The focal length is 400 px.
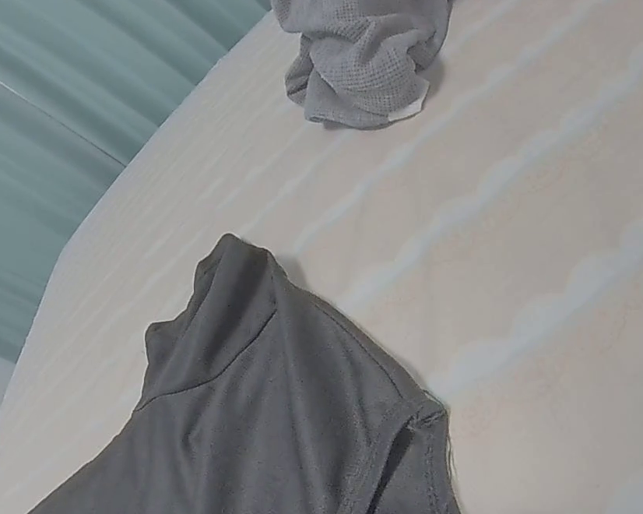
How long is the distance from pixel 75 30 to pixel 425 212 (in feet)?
4.967

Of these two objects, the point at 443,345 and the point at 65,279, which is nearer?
the point at 443,345

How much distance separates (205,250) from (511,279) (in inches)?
11.75

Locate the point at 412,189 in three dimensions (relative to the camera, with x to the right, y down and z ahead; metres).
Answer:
(0.055, -0.041, 0.251)

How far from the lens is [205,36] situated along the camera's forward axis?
132.4cm

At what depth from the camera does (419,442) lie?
0.489 ft

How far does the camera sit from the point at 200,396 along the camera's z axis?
24.1cm

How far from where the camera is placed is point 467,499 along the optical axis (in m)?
0.129

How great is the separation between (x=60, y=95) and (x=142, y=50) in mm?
357

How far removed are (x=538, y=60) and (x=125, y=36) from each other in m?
1.430

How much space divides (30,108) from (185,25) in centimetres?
67.0

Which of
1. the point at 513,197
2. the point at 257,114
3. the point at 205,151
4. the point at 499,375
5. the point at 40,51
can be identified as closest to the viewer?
the point at 499,375

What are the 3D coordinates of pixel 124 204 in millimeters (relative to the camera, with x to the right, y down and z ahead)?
(-452, -139, 885)

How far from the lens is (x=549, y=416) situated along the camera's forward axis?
132 millimetres

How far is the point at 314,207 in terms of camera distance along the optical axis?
0.308 meters

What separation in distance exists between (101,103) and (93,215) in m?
0.470

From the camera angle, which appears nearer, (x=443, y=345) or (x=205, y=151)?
(x=443, y=345)

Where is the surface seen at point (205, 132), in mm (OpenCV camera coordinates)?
(-198, -229, 707)

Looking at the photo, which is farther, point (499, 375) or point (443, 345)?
point (443, 345)

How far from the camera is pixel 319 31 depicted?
31.0 centimetres

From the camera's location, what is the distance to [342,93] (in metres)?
0.310

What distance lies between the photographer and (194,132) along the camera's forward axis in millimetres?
780

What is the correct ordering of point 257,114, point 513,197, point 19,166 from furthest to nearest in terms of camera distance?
point 19,166 → point 257,114 → point 513,197
